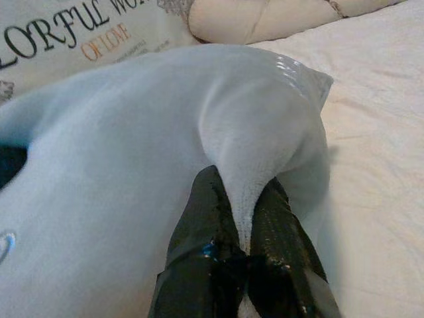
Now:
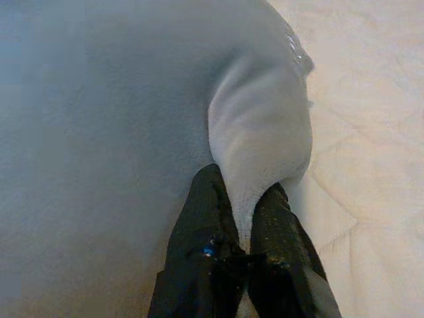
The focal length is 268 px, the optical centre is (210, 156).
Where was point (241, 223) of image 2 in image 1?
moved
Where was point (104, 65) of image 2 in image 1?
out of view
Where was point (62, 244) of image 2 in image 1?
out of view
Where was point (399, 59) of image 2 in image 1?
hidden
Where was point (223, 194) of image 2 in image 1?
on the gripper
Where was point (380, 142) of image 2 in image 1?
hidden
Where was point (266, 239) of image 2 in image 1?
on the gripper
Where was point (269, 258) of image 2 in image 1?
on the gripper
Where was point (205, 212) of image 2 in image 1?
on the gripper
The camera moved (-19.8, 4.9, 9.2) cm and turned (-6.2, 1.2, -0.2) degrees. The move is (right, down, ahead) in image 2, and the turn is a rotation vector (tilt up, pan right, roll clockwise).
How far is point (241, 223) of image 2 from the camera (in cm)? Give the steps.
Same point in image 1: it moved, so can't triangulate
Depth by eye ≈ 6.8 cm
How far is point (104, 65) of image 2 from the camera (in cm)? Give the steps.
Same point in image 1: out of view, so can't triangulate
Depth by eye ≈ 10.1 cm
